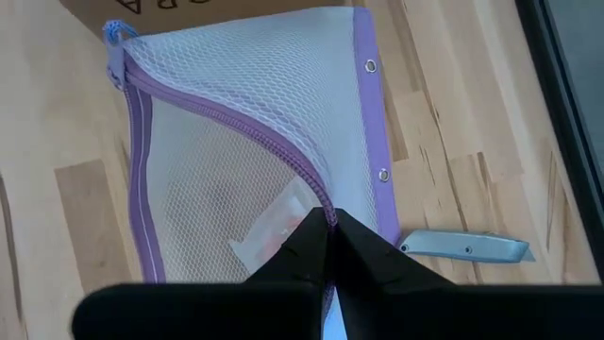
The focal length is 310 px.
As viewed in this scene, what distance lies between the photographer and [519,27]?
368 mm

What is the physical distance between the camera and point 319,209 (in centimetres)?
10.0

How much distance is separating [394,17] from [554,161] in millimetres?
258

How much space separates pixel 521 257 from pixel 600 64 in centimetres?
25.4

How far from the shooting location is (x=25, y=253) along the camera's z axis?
0.283 m

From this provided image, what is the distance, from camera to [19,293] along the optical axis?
280 millimetres

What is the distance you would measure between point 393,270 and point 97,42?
1.188 ft

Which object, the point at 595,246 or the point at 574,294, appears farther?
the point at 595,246

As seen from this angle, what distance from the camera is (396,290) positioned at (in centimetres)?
5.5

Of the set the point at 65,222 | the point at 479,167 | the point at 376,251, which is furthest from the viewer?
the point at 479,167

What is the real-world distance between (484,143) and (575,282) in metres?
0.196

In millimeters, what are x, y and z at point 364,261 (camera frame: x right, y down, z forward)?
(14, 20, 67)

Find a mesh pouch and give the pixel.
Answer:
(255, 142)

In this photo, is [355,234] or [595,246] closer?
[355,234]

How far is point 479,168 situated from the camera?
1.143 feet

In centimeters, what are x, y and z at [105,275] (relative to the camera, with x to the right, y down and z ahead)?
(-18.8, 10.0, 28.9)

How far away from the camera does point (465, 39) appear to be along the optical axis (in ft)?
1.175

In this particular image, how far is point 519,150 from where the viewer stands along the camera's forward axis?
35.7 centimetres
